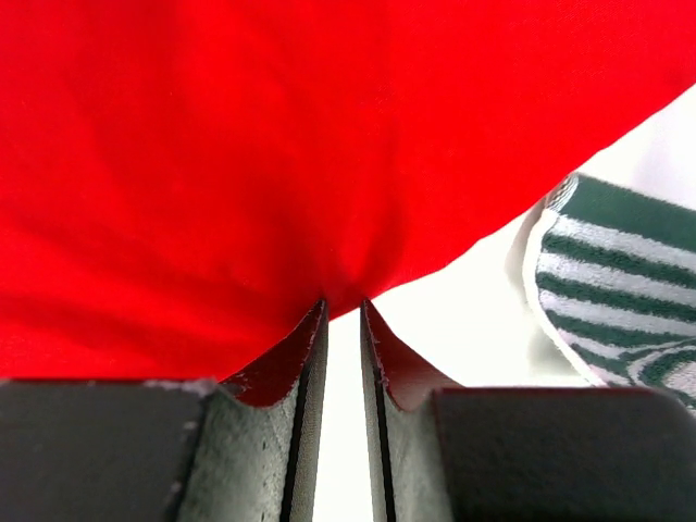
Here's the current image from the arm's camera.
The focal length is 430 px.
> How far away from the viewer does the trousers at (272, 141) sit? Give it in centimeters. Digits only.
12
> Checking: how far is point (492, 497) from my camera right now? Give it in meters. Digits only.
0.03
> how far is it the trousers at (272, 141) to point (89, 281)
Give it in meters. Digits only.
0.07
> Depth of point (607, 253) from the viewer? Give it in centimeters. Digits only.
17
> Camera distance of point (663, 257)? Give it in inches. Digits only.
7
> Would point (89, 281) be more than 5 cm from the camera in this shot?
Yes
